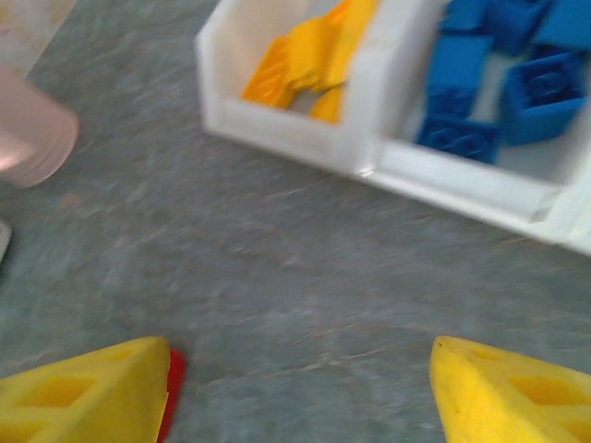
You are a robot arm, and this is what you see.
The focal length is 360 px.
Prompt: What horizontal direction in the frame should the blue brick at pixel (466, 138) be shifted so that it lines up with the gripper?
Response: left

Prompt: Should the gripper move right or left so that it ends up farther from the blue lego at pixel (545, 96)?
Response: left

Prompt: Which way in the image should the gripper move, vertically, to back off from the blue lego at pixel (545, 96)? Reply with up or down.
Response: down

